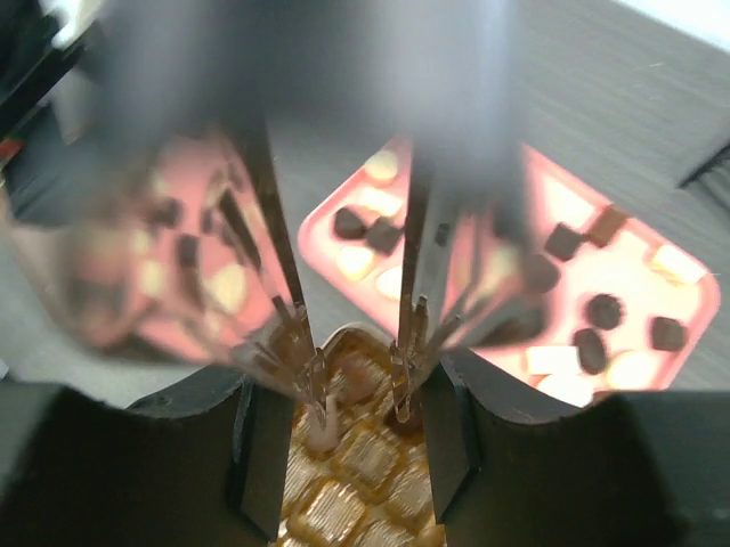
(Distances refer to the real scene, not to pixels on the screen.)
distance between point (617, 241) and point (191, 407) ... 16.1 inches
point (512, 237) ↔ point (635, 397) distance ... 15.0 inches
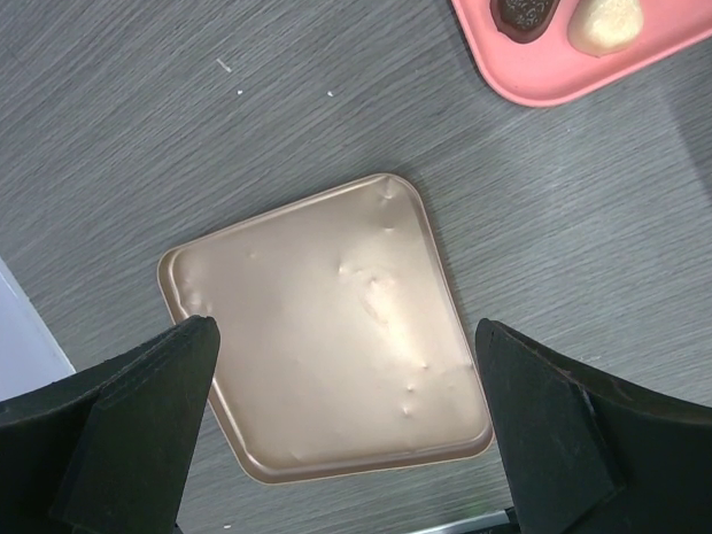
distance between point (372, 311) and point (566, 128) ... 5.8 inches
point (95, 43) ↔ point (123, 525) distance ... 11.6 inches
